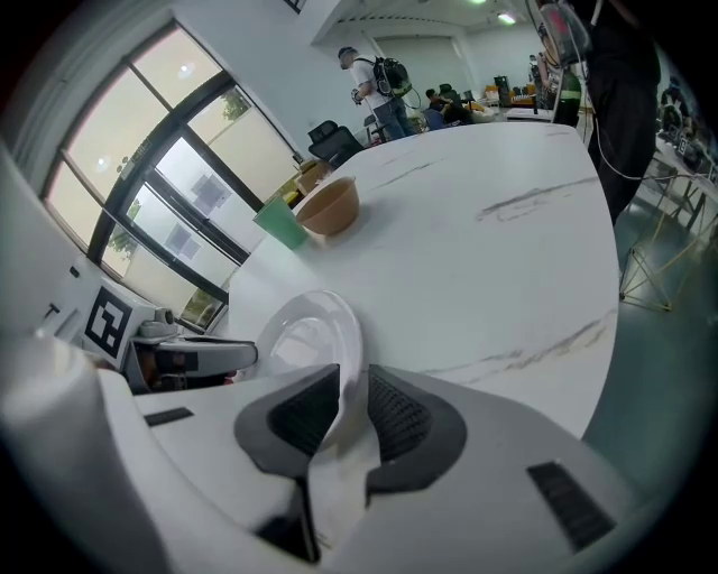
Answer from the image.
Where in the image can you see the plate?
(310, 331)
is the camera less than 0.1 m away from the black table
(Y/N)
I don't see any black table in this image.
